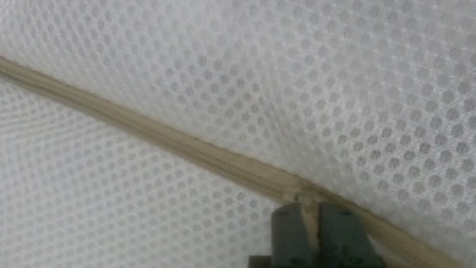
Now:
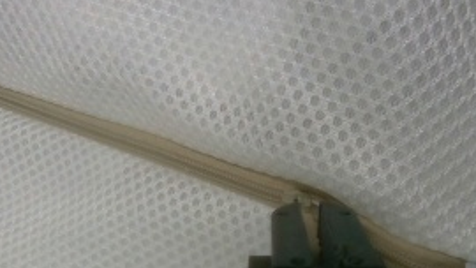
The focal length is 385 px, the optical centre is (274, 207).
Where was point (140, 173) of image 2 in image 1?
[237, 205]
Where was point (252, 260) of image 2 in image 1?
on the gripper
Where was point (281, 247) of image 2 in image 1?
on the gripper
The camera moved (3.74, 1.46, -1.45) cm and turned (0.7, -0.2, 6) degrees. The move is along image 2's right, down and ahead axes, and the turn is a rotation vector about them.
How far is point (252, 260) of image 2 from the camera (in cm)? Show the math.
Same point in image 1: it moves with the camera, so can't triangulate
Depth ≈ 8.2 cm
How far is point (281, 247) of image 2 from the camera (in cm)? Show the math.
Same point in image 1: it moves with the camera, so can't triangulate
Depth ≈ 7.9 cm
